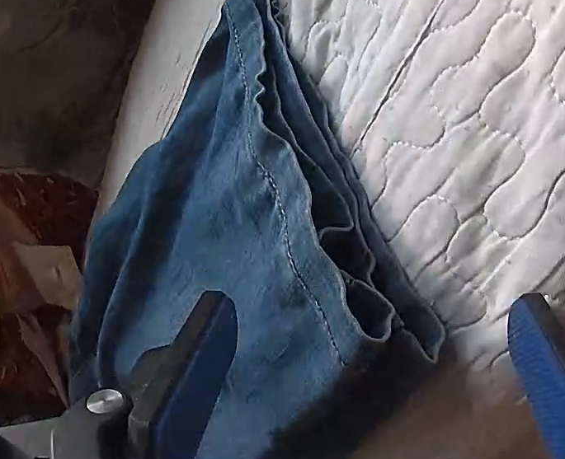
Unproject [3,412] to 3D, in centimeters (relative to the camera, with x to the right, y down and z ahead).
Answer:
(-63.0, 41.9, 95.8)

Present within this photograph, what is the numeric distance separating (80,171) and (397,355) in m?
0.702

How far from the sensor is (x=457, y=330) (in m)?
0.142

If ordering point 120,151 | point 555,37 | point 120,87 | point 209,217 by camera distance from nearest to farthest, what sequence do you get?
1. point 555,37
2. point 209,217
3. point 120,151
4. point 120,87

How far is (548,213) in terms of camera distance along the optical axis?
11.1 centimetres

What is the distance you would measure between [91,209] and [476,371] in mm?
907

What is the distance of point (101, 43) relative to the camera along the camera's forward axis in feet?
1.920

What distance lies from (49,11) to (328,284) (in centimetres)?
54.8

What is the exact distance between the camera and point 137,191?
34.2 cm

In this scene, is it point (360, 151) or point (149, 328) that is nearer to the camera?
point (360, 151)

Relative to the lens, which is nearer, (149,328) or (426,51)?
(426,51)

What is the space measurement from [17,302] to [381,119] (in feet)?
3.659

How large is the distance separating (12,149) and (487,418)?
715 mm

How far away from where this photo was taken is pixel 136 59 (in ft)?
1.925

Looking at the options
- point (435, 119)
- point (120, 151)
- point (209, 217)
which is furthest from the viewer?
point (120, 151)

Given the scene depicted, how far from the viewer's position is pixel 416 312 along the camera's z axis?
14.8cm

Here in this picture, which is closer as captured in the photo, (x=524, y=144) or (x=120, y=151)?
(x=524, y=144)

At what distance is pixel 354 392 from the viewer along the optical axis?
0.159 m

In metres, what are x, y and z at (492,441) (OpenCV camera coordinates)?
(0.063, 0.069, 0.141)

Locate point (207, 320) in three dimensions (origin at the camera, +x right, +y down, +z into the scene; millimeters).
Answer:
(-17, 21, 112)

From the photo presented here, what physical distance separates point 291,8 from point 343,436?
18.6cm

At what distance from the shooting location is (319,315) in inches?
6.01

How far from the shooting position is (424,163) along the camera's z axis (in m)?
0.145
